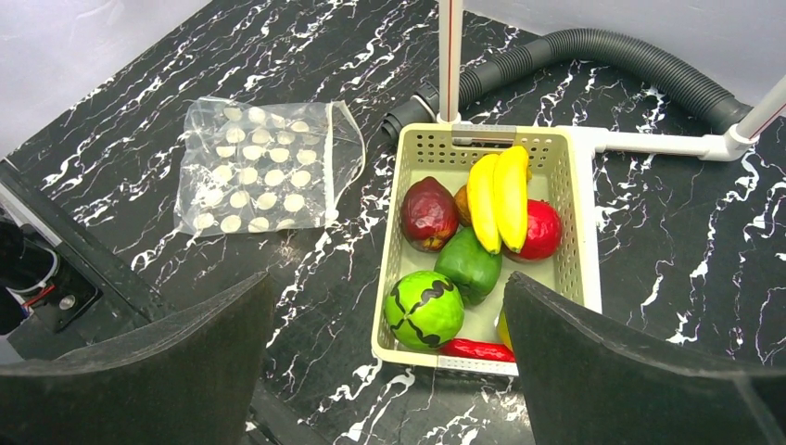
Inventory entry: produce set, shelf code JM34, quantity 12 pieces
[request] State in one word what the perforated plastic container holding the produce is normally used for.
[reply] Storage
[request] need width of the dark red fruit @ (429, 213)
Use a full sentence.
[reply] The dark red fruit @ (429, 213) measures 7.3cm across.
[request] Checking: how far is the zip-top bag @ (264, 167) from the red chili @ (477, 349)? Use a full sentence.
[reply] Taking depth into account, the zip-top bag @ (264, 167) and the red chili @ (477, 349) are 40.8cm apart.
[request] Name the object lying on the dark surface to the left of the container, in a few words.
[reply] A clear plastic bag with pale dots
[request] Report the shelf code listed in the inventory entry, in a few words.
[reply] Shelf code JM34
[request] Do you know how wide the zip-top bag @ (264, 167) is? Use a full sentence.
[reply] Side to side, the width of the zip-top bag @ (264, 167) is about 28.0cm.
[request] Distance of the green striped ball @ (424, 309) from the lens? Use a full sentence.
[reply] The z-distance from the camera to the green striped ball @ (424, 309) is 37.9cm.
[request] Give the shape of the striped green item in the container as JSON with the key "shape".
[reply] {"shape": "round"}
